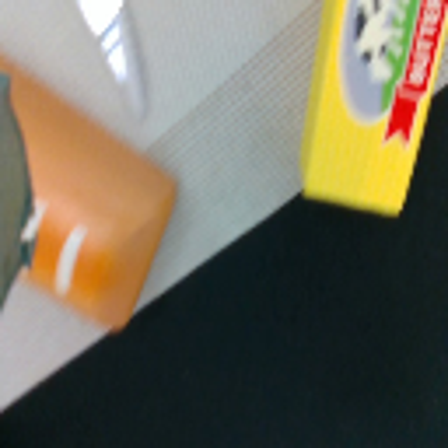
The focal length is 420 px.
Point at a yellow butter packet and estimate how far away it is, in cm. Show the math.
Position in the image: (376, 61)
Edges: (313, 92), (424, 109)
Apparent size = √((424 − 313)² + (109 − 92)²) = 112 px
Physical size ≈ 3.3 cm
Depth = focal length × physical size / apparent size = 420 × 3.3 / 112 = 12.4 cm
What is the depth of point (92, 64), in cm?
14.7
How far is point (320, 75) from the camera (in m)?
0.136
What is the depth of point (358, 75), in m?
0.130
